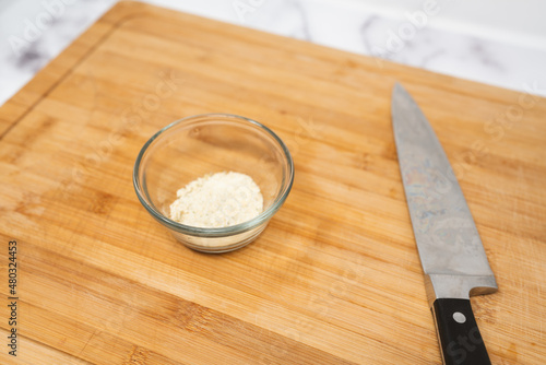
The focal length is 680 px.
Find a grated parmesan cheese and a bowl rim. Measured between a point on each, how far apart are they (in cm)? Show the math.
Grated parmesan cheese: at (217, 201), depth ≈ 38.5 cm
Bowl rim: at (216, 230), depth ≈ 35.1 cm
Difference in the image plane ≈ 1.4 cm
Depth difference = 38.5 - 35.1 = 3.4 cm
Straight-line distance = √(difference in the image plane² + depth difference²) = √(1.4² + 3.4²) = 3.7 cm
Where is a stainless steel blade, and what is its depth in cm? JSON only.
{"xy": [438, 209], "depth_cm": 39.4}
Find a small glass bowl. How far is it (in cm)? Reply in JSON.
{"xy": [211, 157], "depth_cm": 42.3}
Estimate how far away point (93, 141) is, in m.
0.433
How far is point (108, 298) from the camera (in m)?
0.363
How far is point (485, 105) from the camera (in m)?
0.465
